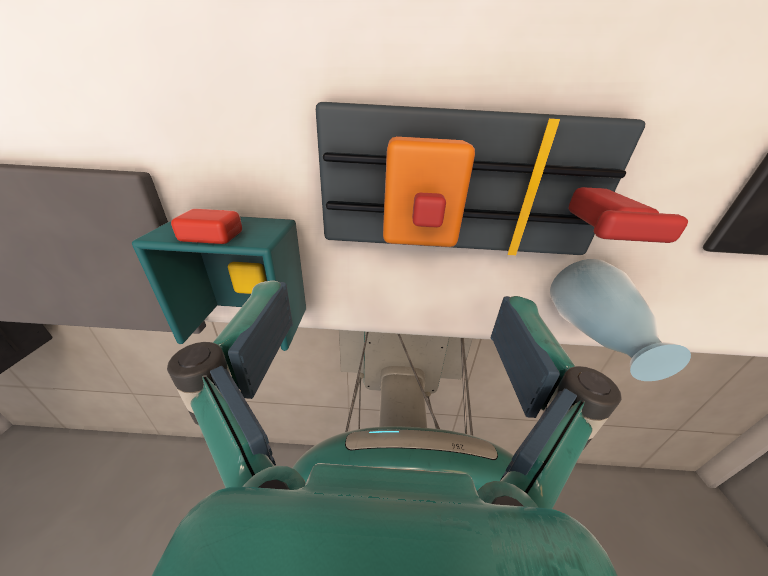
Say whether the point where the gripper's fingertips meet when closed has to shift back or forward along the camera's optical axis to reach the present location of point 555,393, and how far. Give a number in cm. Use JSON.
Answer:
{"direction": "back", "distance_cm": 4.1}

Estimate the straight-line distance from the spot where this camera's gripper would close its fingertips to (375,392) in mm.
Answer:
1477

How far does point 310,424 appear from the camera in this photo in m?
1.69

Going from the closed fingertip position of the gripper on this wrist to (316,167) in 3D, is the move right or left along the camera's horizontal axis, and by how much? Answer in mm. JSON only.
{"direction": "left", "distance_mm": 53}

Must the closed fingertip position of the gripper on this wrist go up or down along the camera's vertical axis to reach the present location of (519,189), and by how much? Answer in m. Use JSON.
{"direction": "up", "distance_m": 0.076}

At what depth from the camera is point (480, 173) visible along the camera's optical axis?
0.19 m

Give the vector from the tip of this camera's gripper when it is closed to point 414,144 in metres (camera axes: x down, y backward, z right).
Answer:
(-0.086, -0.017, 0.012)

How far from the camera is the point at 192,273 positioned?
0.777 ft

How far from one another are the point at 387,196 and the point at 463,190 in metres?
0.04

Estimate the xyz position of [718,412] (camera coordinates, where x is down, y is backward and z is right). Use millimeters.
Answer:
(637, -1481, 1712)

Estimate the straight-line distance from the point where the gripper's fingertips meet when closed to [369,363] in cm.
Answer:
98.8

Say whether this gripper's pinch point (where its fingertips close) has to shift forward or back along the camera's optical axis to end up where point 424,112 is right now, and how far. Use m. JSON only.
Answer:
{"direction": "forward", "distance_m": 0.037}

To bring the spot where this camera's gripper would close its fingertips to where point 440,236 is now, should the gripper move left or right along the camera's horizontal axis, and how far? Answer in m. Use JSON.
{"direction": "right", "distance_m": 0.031}

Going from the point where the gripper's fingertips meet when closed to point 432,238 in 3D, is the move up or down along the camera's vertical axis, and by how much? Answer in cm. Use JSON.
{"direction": "up", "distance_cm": 4.1}

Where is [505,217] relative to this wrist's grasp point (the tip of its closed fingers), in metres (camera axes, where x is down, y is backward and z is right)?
(-0.058, -0.061, 0.079)

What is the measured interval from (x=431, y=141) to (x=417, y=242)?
0.06 metres

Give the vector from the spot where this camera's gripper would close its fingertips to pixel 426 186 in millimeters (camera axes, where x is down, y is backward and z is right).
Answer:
(-67, -27, 20)

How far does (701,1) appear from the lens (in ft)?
0.51

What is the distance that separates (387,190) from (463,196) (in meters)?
0.04

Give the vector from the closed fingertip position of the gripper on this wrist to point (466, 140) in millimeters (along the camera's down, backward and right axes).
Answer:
(-102, -44, 47)
